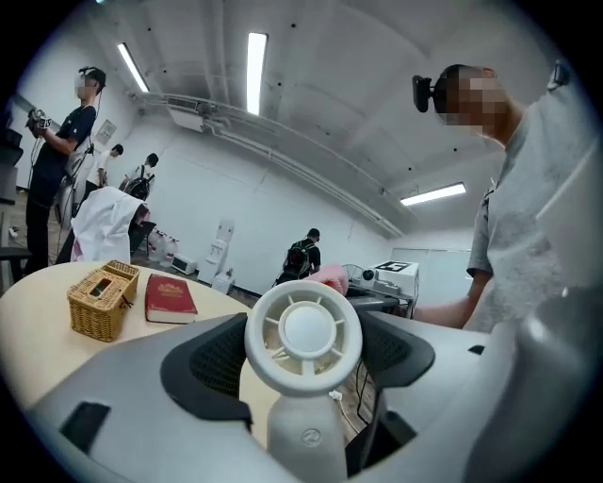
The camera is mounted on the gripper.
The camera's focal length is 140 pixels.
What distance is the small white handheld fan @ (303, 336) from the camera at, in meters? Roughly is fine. about 0.07 m
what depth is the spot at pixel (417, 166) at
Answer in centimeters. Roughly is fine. about 223 cm
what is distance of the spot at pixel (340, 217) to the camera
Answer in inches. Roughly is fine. about 136 in
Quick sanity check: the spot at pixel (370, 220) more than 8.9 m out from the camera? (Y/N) N
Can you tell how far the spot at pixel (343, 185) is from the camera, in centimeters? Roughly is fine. about 310 cm
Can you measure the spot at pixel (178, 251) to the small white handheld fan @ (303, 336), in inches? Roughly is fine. about 133 in
